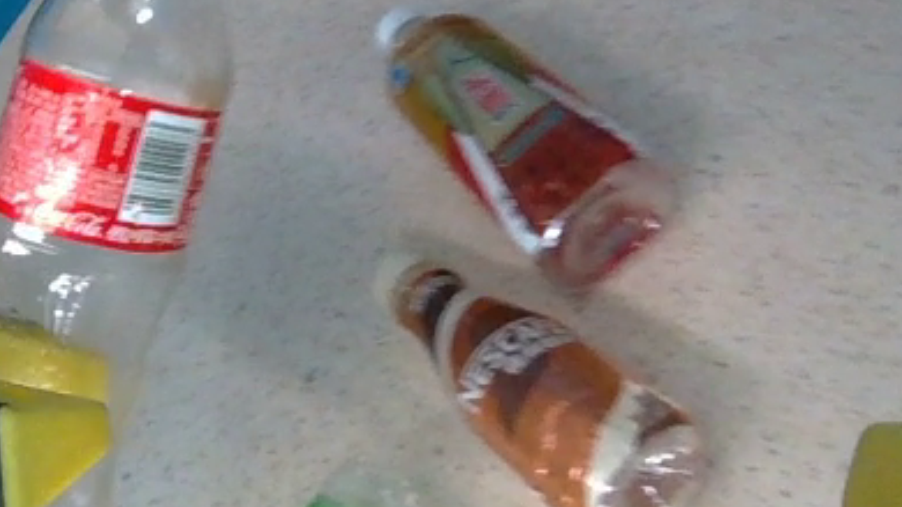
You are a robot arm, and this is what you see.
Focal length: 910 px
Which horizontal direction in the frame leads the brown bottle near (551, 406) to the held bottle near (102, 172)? Left.
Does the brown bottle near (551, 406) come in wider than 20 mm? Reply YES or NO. YES.
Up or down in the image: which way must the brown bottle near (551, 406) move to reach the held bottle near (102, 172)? Up.
